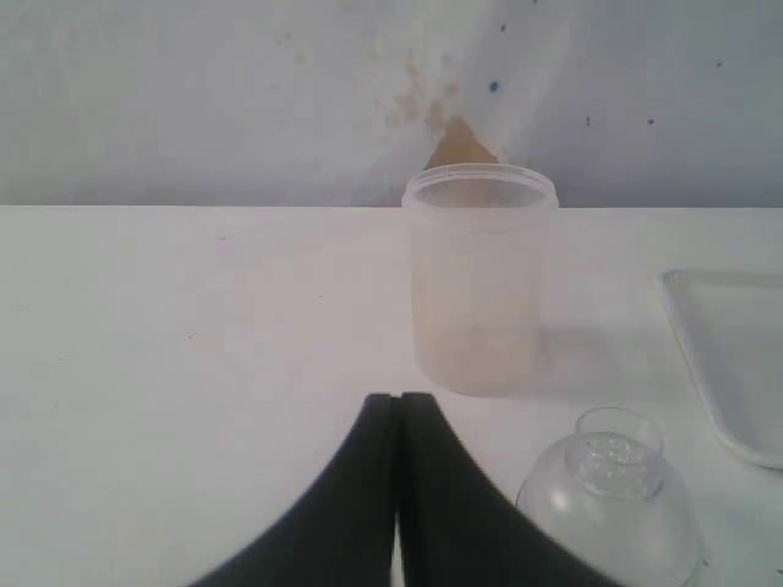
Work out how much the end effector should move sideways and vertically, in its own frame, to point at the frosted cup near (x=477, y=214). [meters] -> 0.049 m right and 0.022 m down
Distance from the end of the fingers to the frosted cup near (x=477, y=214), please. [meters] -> 0.242 m
